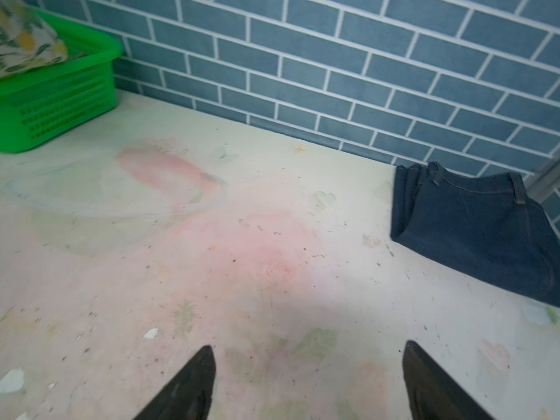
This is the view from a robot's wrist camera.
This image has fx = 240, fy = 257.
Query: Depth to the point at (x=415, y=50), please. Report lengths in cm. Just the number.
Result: 38.6
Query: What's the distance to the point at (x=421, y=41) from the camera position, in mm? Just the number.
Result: 375
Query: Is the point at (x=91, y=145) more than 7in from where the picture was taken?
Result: yes
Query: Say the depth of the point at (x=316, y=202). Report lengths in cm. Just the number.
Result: 39.8
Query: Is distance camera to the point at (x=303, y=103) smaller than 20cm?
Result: no
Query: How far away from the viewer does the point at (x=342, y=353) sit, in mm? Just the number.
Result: 249
